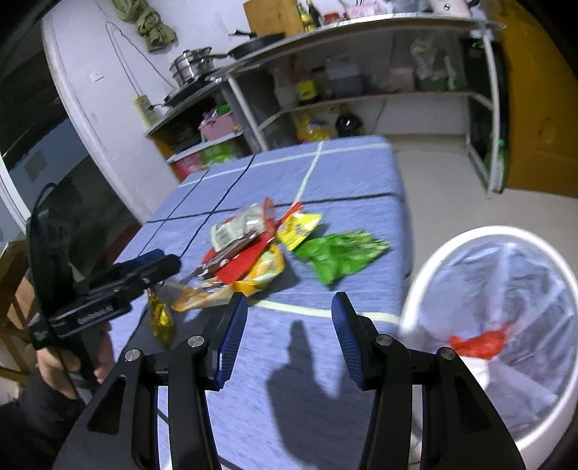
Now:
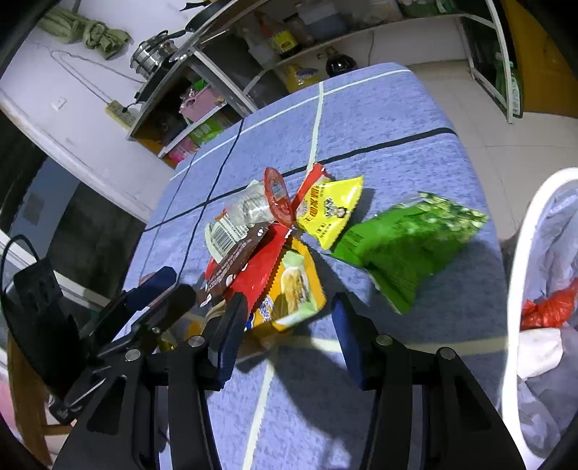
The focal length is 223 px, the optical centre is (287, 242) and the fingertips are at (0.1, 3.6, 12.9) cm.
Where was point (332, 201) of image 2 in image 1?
[300, 225]
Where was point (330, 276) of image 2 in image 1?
[289, 268]
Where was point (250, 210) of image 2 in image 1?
[248, 222]
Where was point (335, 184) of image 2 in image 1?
[304, 216]
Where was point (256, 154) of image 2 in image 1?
[259, 186]
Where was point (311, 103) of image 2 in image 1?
[308, 158]
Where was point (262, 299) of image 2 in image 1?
[243, 277]
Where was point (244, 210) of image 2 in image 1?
[244, 221]
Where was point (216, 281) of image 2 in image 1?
[212, 262]
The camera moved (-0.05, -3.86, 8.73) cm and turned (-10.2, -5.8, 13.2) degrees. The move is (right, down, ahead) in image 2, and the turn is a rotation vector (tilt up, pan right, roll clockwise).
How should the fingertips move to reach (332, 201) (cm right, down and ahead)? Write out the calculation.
In image 1: (300, 225)
Lens distortion: small
With the camera's turn undone = (300, 225) rotated by (10.2, 5.8, -13.2) degrees = (314, 179)
Parallax in y = 179 - 201 = -22 px
Pixels from centre = 179 - 242 = -63 px
Depth = (focal length * move down - pixels from centre * move ahead) / parallax = (223 * (-3.86) - (-63) * 8.73) / (-22) = (-860.78 - (-549.99)) / (-22) = -310.79 / (-22) = 14.1 cm
Right of the camera = (x - centre x) * depth / focal length = (332 - 287) * 14.1 / 223 = 2.8 cm
Down from the camera = (y - centre y) * depth / focal length = (201 - 242) * 14.1 / 223 = -2.6 cm
From the fingertips = (right, down, depth) - fingertips = (2.8, -2.6, 14.1) - (0.1, 3.6, 12.9) = (2.7, -6.2, 1.2) cm
Would closing now pinch that exact spot? no
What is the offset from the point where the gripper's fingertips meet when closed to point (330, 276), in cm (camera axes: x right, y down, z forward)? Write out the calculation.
In image 1: (289, 268)
Lens distortion: small
With the camera's turn undone = (289, 268) rotated by (10.2, 5.8, -13.2) degrees = (313, 225)
Parallax in y = 225 - 276 = -51 px
Pixels from centre = 225 - 242 = -17 px
Depth = (focal length * move down - pixels from centre * move ahead) / parallax = (223 * (-3.86) - (-17) * 8.73) / (-51) = (-860.78 - (-148.41)) / (-51) = -712.37 / (-51) = 14.0 cm
Right of the camera = (x - centre x) * depth / focal length = (330 - 287) * 14.0 / 223 = 2.7 cm
Down from the camera = (y - centre y) * depth / focal length = (276 - 242) * 14.0 / 223 = 2.1 cm
From the fingertips = (right, down, depth) - fingertips = (2.7, 2.1, 14.0) - (0.1, 3.6, 12.9) = (2.6, -1.5, 1.1) cm
Would closing now pinch that exact spot? maybe
